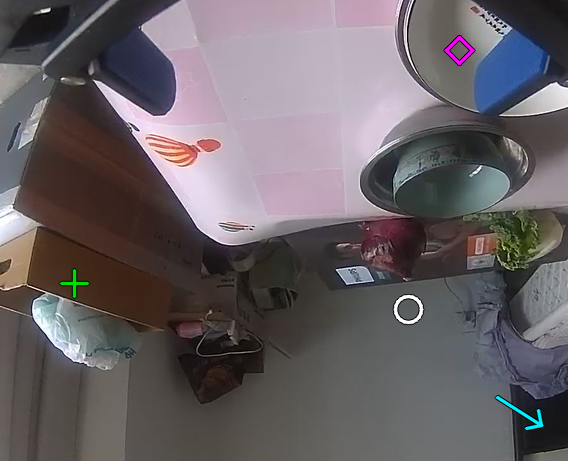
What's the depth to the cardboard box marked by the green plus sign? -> 89.6cm.
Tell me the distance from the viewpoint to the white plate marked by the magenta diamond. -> 30.5cm.
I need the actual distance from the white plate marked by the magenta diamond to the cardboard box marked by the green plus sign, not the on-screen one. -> 84.6cm.
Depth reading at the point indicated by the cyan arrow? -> 160.1cm.
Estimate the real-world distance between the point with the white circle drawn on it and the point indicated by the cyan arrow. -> 77.4cm.
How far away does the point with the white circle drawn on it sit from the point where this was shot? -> 195.4cm.
